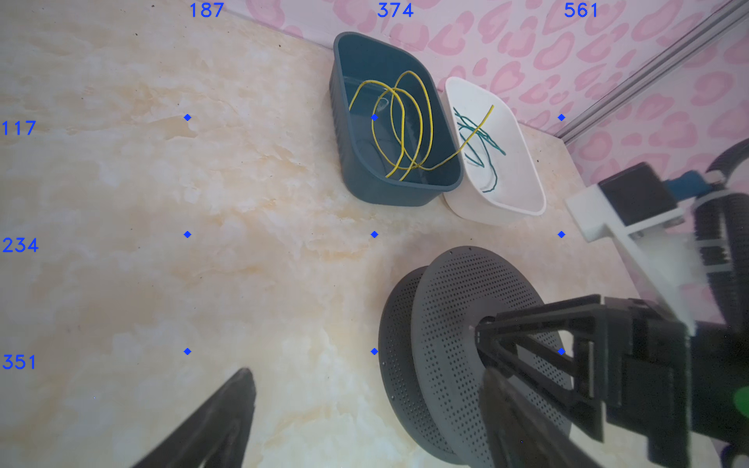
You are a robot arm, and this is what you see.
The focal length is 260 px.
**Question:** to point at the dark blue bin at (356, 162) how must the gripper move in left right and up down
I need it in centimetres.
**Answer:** left by 0.6, then up by 2.4

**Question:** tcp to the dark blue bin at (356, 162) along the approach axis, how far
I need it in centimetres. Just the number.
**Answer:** 23.1

